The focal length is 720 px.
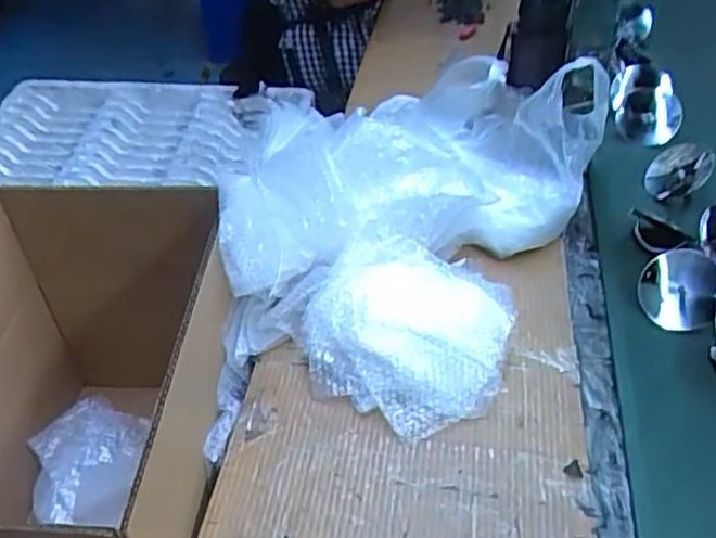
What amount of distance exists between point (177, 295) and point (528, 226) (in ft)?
1.342

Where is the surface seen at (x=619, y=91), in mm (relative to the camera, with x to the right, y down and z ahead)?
(342, -232, 945)

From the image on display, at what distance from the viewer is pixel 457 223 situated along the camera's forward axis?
29.82 inches

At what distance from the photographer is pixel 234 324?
72.7 cm

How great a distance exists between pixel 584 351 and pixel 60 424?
1.950ft

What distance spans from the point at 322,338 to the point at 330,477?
0.134 metres

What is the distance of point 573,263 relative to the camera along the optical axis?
2.697 ft

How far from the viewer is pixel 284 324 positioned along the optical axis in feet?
2.446

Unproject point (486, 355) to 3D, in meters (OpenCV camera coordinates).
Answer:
(0.123, 0.083, 0.692)

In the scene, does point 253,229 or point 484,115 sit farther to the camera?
point 484,115

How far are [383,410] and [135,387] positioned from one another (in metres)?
0.431

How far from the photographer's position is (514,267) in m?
0.797

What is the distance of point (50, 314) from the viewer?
0.909 m

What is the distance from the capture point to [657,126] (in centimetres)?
93.8

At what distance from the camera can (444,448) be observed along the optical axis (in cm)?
65.1

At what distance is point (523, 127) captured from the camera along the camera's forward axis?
0.783 meters

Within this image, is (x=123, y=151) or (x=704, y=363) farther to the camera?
(x=123, y=151)

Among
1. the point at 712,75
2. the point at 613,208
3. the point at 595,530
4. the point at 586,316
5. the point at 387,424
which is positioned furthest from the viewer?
the point at 712,75

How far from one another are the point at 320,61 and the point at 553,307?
0.800 meters

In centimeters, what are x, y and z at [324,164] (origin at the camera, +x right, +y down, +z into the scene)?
(-3.5, -11.0, 76.1)

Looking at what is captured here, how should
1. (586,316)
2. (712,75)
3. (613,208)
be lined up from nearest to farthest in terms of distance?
1. (586,316)
2. (613,208)
3. (712,75)

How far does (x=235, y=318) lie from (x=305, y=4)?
786 mm

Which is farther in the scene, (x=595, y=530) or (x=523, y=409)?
(x=523, y=409)
